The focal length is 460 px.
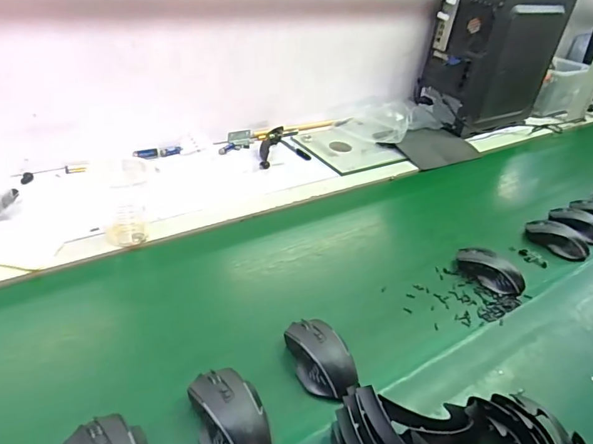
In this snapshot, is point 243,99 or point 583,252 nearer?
point 583,252

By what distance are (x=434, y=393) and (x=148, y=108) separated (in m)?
0.738

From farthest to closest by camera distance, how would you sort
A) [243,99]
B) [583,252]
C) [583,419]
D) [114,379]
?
[243,99]
[583,252]
[114,379]
[583,419]

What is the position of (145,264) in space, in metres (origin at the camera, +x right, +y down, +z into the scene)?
(-0.261, 0.072, 0.802)

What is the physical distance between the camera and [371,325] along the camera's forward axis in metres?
0.687

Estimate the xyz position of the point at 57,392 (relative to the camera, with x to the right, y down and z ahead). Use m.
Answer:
(-0.378, 0.269, 0.741)

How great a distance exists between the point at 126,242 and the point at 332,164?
0.498 m

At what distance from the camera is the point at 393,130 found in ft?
3.787

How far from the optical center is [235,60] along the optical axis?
1008 mm

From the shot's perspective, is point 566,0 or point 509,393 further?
point 566,0

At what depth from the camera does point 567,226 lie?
2.890 feet

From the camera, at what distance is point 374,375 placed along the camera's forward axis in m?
0.606

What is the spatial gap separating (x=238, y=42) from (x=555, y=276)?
2.548 feet

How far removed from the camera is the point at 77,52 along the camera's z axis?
31.65 inches

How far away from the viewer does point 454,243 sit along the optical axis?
0.878 metres

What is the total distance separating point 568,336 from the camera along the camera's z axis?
69.1 cm

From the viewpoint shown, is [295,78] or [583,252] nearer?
[583,252]

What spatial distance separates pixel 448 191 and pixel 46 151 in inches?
33.13

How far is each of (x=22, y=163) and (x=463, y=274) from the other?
82.4cm

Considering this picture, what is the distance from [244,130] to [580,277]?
765mm

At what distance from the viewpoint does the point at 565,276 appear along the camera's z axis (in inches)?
31.46

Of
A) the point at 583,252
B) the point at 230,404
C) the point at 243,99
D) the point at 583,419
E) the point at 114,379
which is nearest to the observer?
the point at 230,404

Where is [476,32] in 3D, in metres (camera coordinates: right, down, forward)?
(0.451, -0.474, 1.126)
